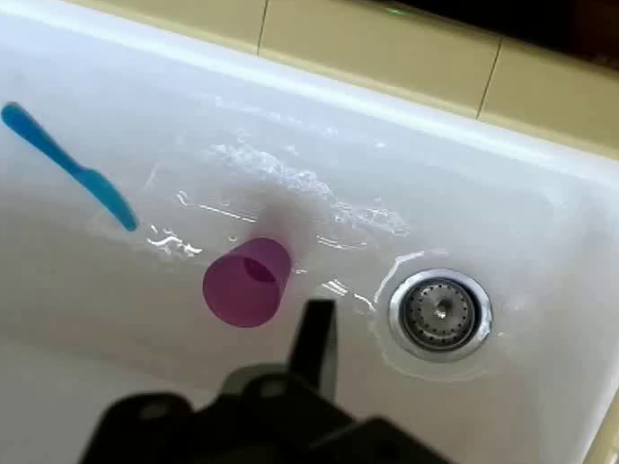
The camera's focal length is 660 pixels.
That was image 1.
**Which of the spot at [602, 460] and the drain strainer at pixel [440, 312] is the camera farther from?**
drain strainer at pixel [440, 312]

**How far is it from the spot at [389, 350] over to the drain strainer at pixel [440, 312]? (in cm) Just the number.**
7.4

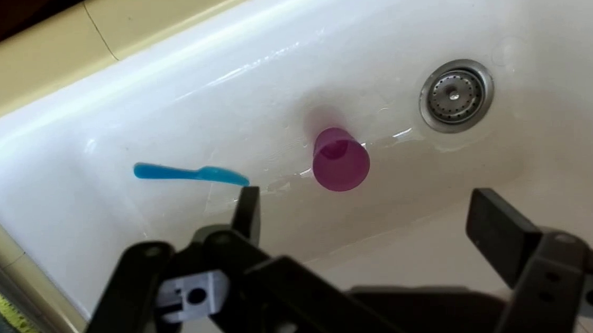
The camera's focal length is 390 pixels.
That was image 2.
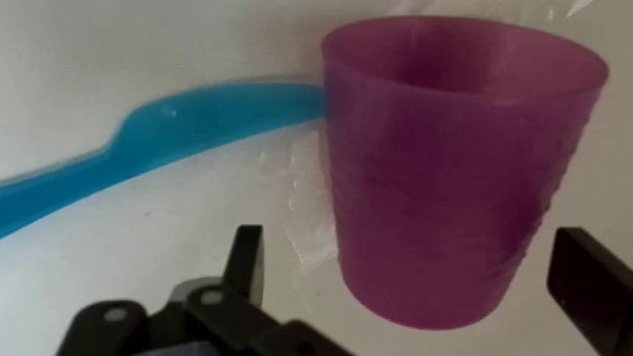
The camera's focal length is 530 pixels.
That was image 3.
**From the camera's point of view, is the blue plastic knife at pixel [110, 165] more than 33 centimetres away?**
No.

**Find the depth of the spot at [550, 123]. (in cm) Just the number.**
12.9

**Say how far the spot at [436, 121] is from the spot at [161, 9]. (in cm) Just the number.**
10.4

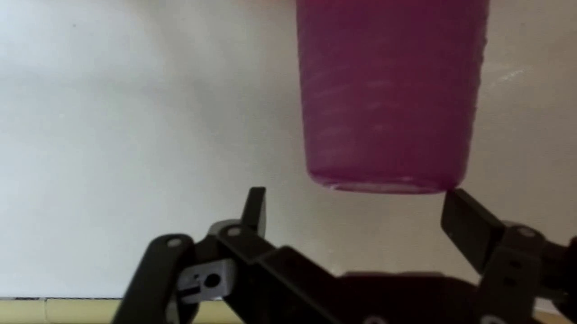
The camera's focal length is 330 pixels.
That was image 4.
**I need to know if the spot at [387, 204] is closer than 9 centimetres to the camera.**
No.

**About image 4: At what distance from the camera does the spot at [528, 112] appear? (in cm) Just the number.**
20.4

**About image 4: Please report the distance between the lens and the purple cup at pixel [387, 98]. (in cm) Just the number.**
10.0

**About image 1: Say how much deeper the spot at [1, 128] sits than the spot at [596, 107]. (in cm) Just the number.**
30.2

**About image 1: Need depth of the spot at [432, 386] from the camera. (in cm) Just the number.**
73.6

